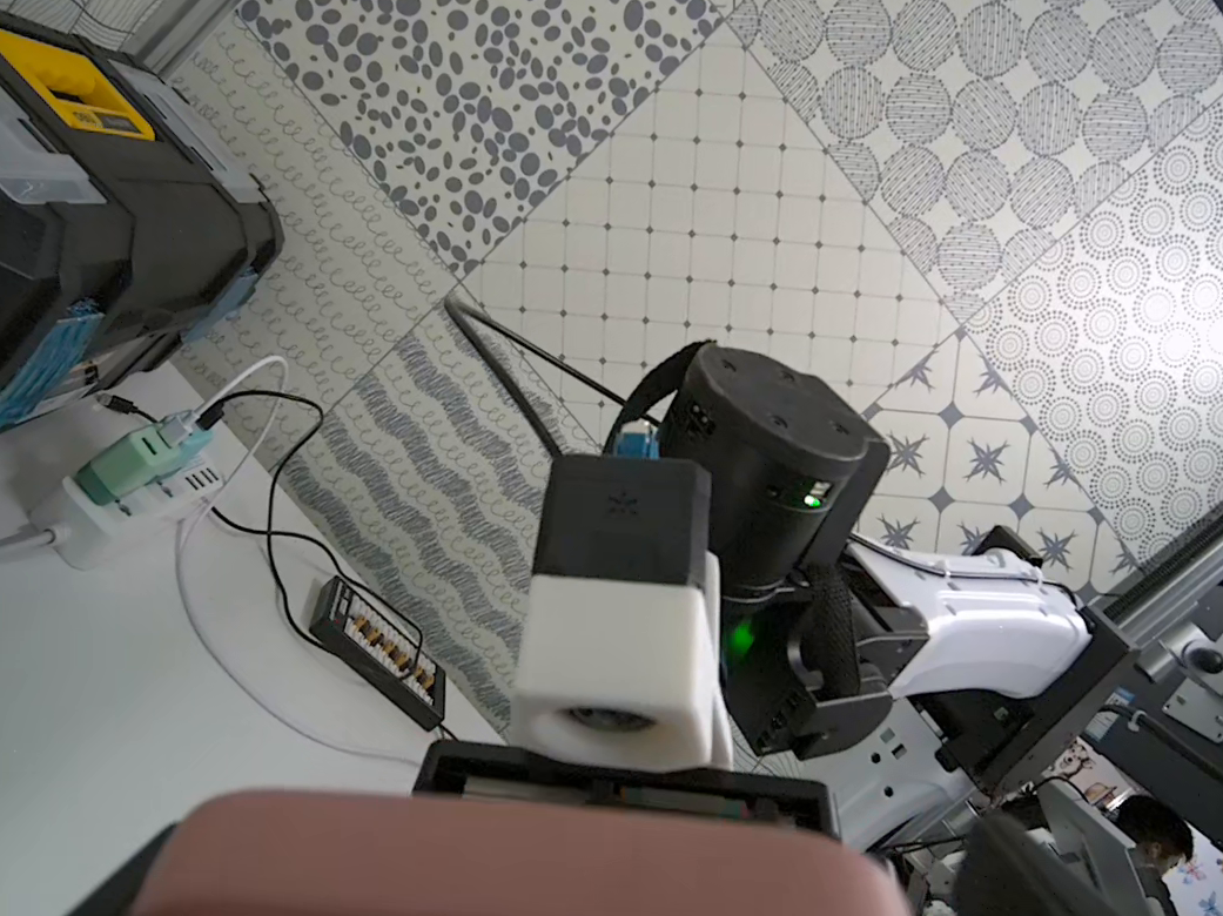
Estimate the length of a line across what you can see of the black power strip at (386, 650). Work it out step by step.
True size ~ 14.1 cm
Edge pixels: (318, 594), (444, 699)
Apparent size = sqrt((444 - 318)**2 + (699 - 594)**2) = 164 px
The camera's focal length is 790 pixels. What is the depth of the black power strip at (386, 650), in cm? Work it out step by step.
Depth = focal length * true size / apparent size = 790 * 14.1 / 164 = 67.9 cm
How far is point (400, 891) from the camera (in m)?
0.069
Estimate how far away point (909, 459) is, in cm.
77.4
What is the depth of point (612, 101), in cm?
73.6
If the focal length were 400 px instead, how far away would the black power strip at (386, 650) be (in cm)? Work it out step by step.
Depth = focal length * true size / apparent size = 400 * 14.1 / 164 = 34.4 cm
